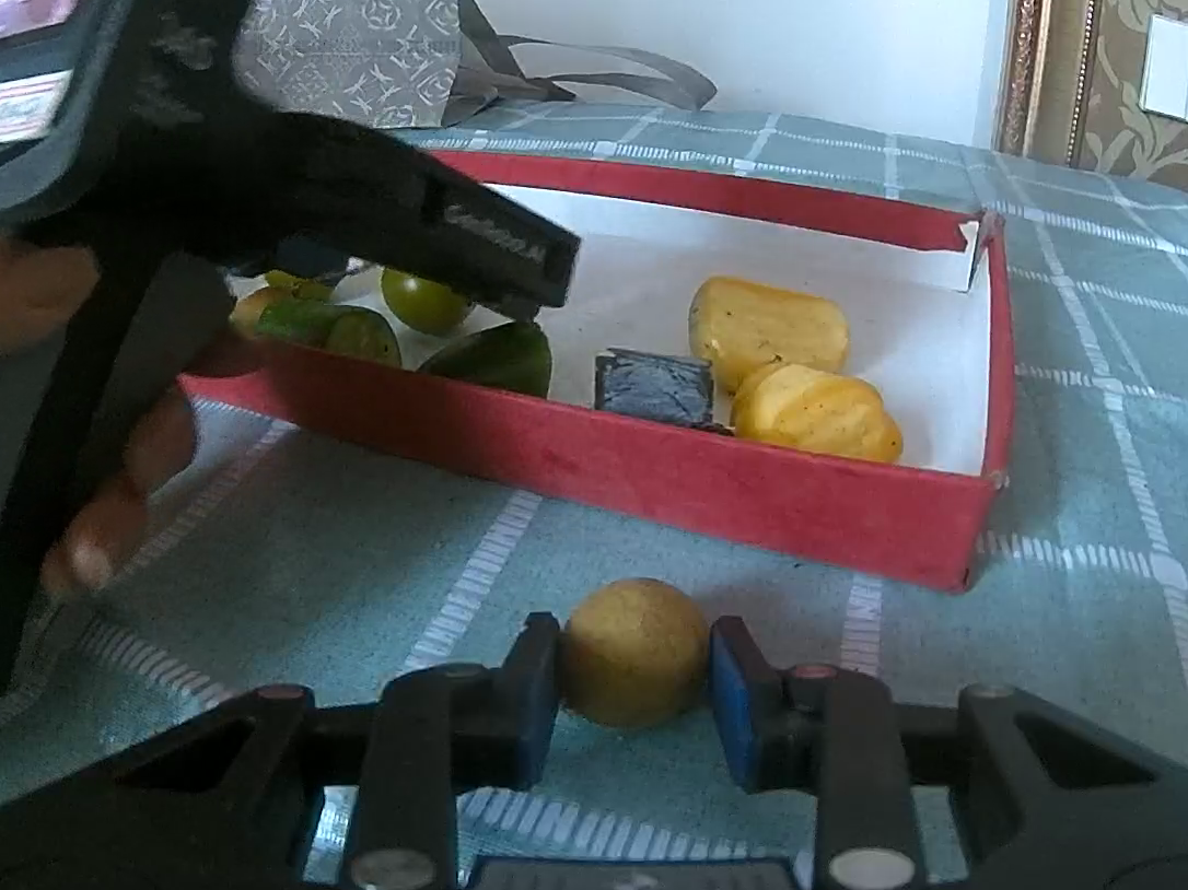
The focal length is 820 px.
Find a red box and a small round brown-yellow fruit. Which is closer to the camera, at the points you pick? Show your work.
Red box: at (903, 522), depth ≈ 18.1 cm
Small round brown-yellow fruit: at (635, 641), depth ≈ 13.2 cm
Depths: 13.2 < 18.1
Closer: small round brown-yellow fruit
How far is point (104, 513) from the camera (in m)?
0.132
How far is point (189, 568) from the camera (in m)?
0.191
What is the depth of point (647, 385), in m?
0.203
